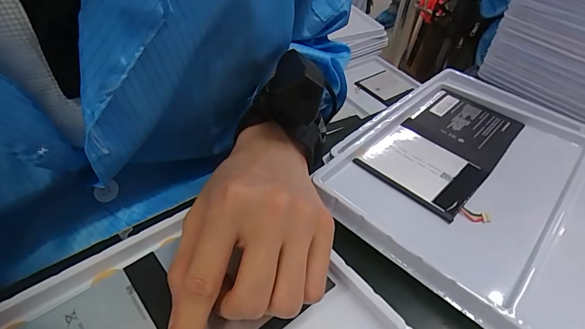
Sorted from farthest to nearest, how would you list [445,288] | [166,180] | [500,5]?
[500,5] → [166,180] → [445,288]

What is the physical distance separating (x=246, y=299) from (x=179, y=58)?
0.470ft

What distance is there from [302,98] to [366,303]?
0.133m

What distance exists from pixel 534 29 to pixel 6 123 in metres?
0.485

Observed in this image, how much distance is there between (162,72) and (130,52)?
0.025 meters

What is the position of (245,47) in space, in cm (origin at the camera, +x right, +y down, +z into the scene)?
(-3.2, -8.1, 25.2)

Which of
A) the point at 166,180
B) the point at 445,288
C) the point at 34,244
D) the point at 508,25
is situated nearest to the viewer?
the point at 445,288

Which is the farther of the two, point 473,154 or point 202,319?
point 473,154

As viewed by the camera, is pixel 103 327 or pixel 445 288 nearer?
pixel 103 327

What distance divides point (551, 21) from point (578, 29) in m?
0.027

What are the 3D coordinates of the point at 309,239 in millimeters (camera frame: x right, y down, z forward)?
(9, 41, 200)

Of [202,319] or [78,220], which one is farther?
[78,220]

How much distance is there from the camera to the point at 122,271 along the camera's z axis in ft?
0.751

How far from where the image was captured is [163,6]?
0.197 meters

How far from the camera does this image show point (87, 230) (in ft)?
0.957

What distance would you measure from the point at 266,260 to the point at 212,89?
0.139 meters

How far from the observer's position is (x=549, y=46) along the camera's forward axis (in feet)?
1.316

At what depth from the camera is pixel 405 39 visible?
1.441 meters

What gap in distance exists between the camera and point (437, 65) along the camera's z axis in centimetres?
145.1

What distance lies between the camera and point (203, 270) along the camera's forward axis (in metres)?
0.181

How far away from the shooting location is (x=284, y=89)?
24.0 centimetres

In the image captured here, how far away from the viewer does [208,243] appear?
18.5 centimetres

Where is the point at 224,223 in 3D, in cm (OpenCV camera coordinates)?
(-3.5, 3.0, 18.5)
